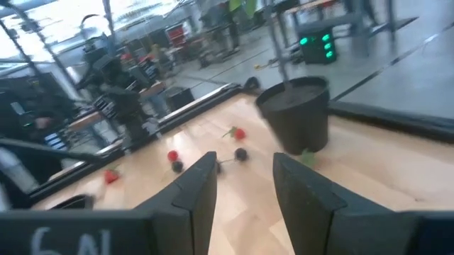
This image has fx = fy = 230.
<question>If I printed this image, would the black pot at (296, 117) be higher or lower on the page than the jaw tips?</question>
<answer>The black pot at (296, 117) is higher in the image.</answer>
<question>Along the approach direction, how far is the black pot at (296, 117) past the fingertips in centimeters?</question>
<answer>22.1 cm ahead.</answer>
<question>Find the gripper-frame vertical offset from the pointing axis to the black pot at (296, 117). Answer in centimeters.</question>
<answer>The gripper should go 4.6 cm down.</answer>
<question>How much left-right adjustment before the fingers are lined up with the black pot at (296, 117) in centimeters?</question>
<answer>My estimate is 8.9 cm right.</answer>
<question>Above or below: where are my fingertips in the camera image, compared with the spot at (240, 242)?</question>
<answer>In the camera image, the fingertips are above the spot at (240, 242).</answer>
